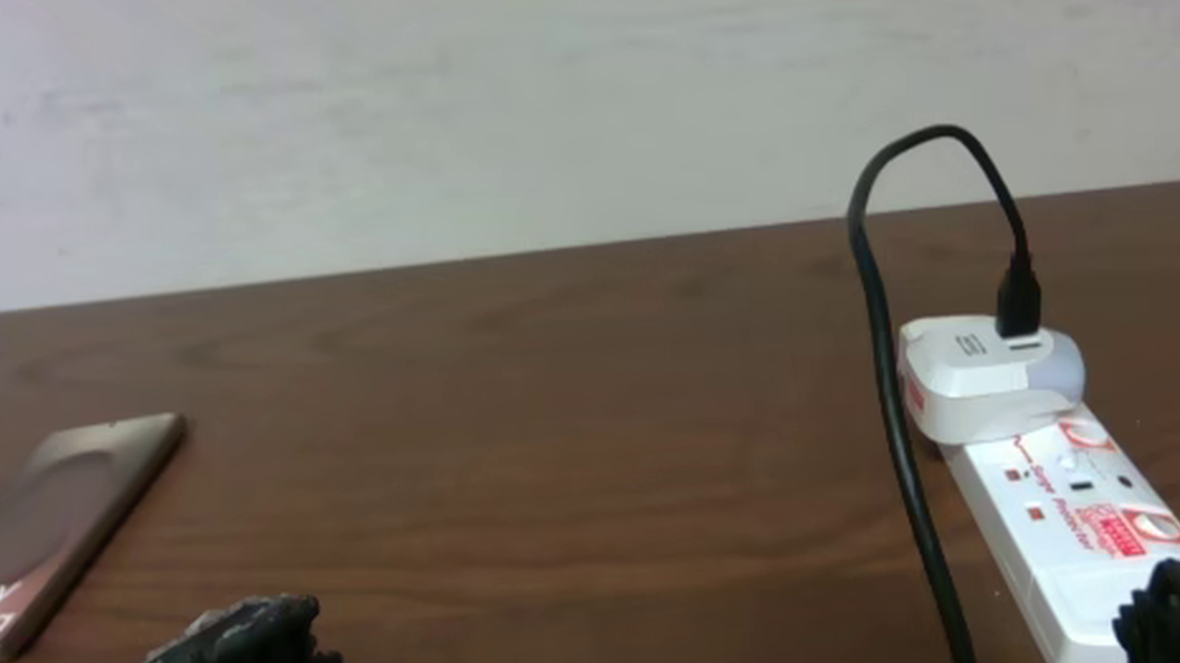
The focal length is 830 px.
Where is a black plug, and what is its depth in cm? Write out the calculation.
Position in the image: (1019, 287)
Edges: (1019, 254), (1019, 335)
Size in pixels = 335 - 254 = 81 px
Actual size ≈ 3.4 cm
Distance = focal length × actual size / size in pixels = 830 × 3.4 / 81 = 34.8 cm
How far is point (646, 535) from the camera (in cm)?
34.9
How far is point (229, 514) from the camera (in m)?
0.389
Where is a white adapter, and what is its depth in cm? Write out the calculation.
Position in the image: (991, 385)
Edges: (991, 317), (991, 439)
Size in pixels = 439 - 317 = 122 px
Actual size ≈ 5.2 cm
Distance = focal length × actual size / size in pixels = 830 × 5.2 / 122 = 35.4 cm
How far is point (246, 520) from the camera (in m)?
0.384
